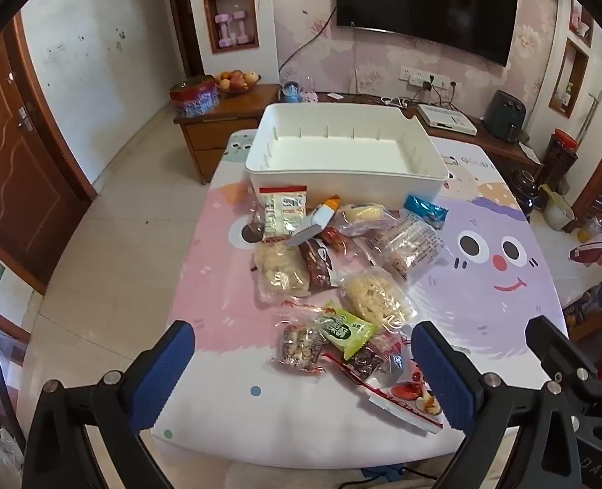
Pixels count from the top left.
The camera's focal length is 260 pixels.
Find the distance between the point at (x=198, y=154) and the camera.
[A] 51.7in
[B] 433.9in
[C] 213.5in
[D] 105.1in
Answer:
A
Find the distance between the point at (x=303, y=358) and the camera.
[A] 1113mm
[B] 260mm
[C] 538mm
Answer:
B
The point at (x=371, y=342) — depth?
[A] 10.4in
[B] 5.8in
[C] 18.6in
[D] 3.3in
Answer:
A
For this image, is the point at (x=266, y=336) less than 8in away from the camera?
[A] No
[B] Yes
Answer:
A
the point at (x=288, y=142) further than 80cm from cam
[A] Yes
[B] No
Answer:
B
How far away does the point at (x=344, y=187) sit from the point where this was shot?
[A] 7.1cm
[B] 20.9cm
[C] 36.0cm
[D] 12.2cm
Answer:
C
